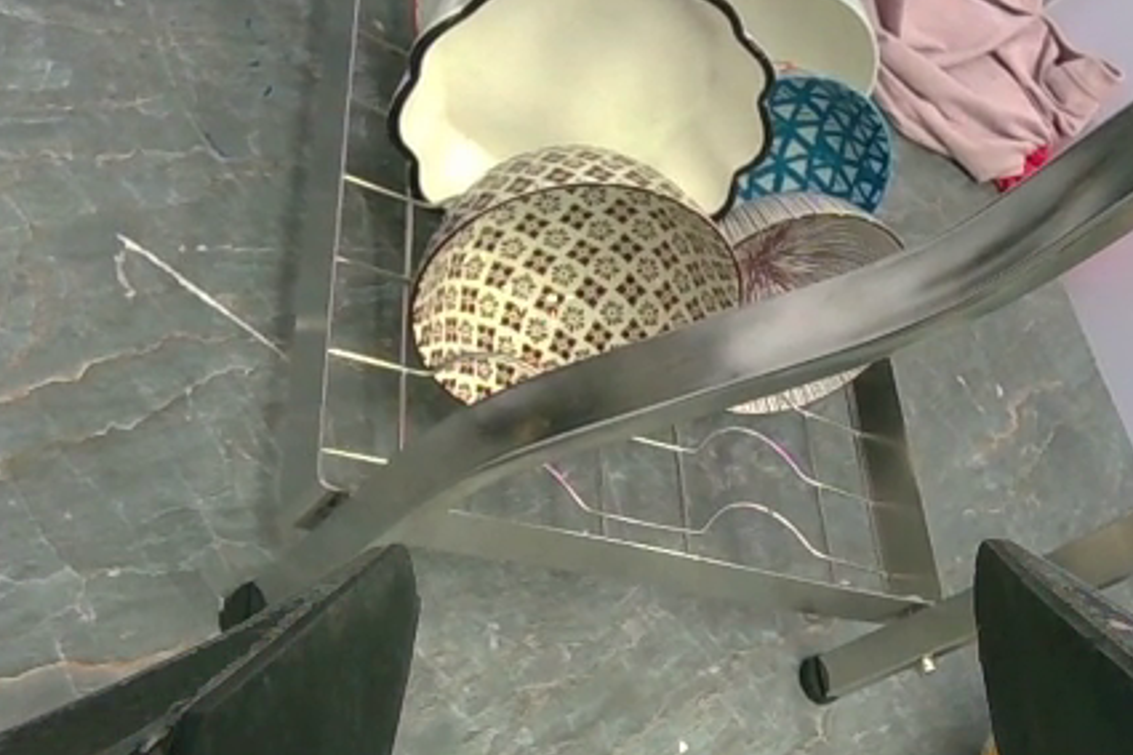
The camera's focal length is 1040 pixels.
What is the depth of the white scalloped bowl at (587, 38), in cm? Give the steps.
Real size ≈ 12.9 cm
Opposite edges: (410, 62), (770, 72)
Apparent size = √((770 − 410)² + (72 − 62)²) = 360 px
Distance from the camera = focal length × real size / apparent size = 1040 × 12.9 / 360 = 37.3 cm
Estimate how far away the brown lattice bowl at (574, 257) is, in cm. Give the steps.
Real size ≈ 10.3 cm
Opposite edges: (412, 309), (693, 208)
Apparent size = √((693 − 412)² + (309 − 208)²) = 299 px
Distance from the camera = focal length × real size / apparent size = 1040 × 10.3 / 299 = 35.8 cm
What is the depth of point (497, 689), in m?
0.383
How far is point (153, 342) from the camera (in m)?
0.354
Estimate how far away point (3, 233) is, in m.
0.336
